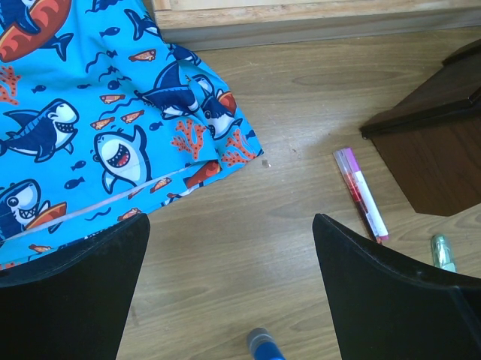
In the pointing direction, the distance still to close between the jaws and the shark-print cloth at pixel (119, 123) is 15.6 centimeters.
The shark-print cloth lies to the gripper's left.
